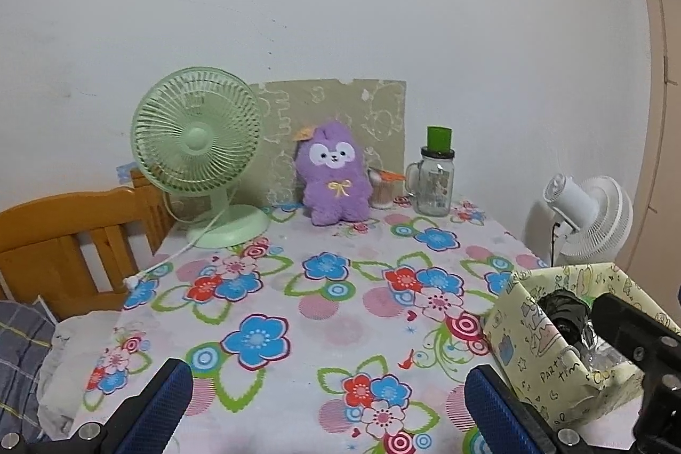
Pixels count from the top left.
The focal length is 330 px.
(1) Would a robot be mistaken if it reported that the green desk fan seen at x=197, y=122 appears left of the purple plush toy in the camera image?
Solution: no
(2) If objects were handed over in order from the top of the image to the bottom, which of the white fan seen at x=594, y=212 or the green desk fan seen at x=197, y=122 would be handed over first?
Solution: the green desk fan
(3) From the camera's view, which side of the purple plush toy should I push, right or left, to slide it toward the white fan seen at x=594, y=212?
Solution: left
(4) Someone behind the camera is looking at the white fan seen at x=594, y=212. Which way should they turn their head to see the green desk fan seen at x=197, y=122, left or right?
Solution: left
